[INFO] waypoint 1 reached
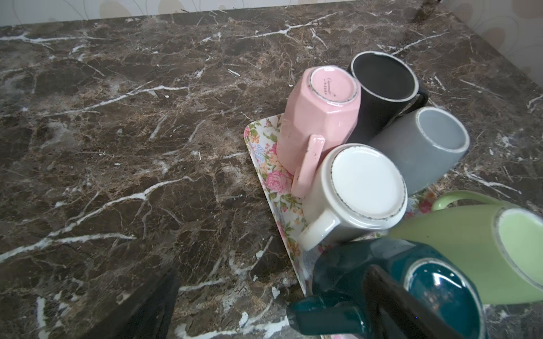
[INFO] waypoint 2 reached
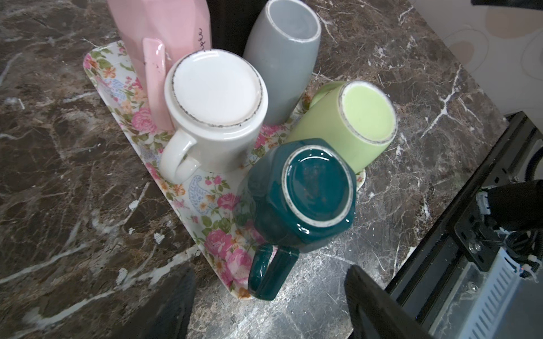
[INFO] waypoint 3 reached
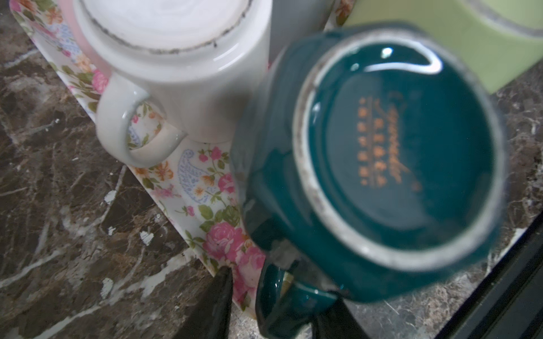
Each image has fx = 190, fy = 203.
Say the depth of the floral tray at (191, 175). 5.7 inches.
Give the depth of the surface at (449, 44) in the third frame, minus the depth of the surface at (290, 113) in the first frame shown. -5.0 inches.
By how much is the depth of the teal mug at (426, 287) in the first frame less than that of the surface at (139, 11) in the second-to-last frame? 1.0 inches.
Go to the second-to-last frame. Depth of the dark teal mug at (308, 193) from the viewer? 4.4 inches.
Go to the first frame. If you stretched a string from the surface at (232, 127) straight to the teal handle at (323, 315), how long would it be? 9.4 inches.
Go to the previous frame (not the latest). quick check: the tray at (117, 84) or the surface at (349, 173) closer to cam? The surface at (349, 173).
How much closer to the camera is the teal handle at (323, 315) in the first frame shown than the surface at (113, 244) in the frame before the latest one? 1.4 inches.
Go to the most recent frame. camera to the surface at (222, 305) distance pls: 2.9 inches.
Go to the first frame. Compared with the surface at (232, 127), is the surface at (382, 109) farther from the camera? No.
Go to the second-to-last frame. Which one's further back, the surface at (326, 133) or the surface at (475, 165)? The surface at (475, 165).
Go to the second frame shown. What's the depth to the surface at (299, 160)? 4.5 inches.
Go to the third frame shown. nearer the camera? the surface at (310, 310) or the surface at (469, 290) The surface at (310, 310).
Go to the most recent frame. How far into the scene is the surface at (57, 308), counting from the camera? 5.1 inches.
